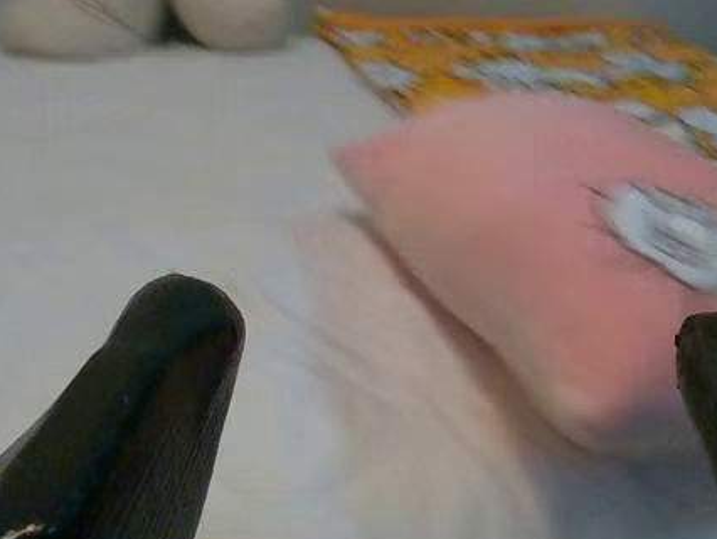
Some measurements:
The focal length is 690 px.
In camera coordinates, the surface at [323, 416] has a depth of 15.4 inches.
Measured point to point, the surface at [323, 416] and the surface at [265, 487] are 2.2 inches apart.
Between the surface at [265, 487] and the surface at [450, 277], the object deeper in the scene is the surface at [450, 277].
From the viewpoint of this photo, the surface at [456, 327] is 18.1 inches away.
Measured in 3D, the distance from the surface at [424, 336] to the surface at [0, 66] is 32.3 inches.
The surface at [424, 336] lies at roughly 17.9 inches from the camera.
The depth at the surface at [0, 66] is 38.6 inches.
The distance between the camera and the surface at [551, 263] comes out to 12.7 inches.
